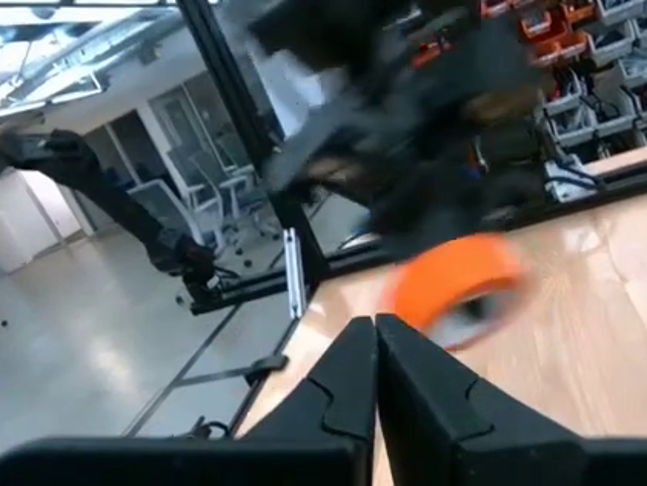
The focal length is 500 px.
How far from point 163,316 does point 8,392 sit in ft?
4.156

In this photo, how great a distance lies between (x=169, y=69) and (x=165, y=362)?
9.931 feet

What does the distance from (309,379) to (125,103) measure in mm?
5431

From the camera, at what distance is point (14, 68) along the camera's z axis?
459.9 centimetres

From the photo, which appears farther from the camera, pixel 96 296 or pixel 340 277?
pixel 96 296

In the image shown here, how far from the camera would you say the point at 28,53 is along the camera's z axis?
182.11 inches

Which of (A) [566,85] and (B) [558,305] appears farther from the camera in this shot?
(A) [566,85]

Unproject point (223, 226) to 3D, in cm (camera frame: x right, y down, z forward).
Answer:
(-89.1, -14.3, 441.1)

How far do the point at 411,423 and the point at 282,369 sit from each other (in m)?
0.585

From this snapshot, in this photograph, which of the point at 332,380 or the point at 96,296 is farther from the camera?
the point at 96,296

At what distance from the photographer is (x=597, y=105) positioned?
86.61 inches

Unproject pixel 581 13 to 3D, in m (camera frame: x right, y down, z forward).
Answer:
(1.080, -0.961, 2.057)

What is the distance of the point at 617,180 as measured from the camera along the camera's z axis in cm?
69.9

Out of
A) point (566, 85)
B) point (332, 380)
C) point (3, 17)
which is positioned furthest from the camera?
point (3, 17)

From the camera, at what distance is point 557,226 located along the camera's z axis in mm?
684

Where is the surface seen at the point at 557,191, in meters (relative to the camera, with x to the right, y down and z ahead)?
(0.344, -0.076, 0.726)

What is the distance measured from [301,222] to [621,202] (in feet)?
1.550

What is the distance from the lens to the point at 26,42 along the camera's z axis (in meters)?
4.596

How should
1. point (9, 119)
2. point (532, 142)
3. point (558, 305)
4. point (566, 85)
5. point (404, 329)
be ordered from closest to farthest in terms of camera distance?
point (404, 329)
point (558, 305)
point (532, 142)
point (566, 85)
point (9, 119)

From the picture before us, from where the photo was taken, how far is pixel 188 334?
132.41 inches

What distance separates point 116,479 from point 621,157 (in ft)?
3.022

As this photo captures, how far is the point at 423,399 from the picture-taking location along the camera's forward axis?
0.068 m

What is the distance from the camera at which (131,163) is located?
196.74 inches
